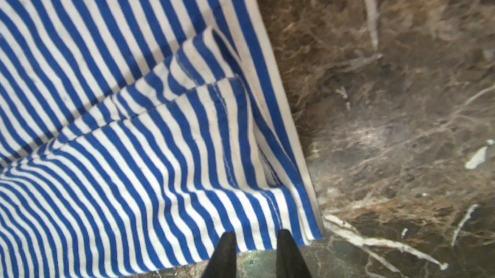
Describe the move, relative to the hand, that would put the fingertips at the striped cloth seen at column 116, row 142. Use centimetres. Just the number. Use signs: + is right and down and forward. -7.2, -2.5, 3.4
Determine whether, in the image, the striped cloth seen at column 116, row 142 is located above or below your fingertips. above
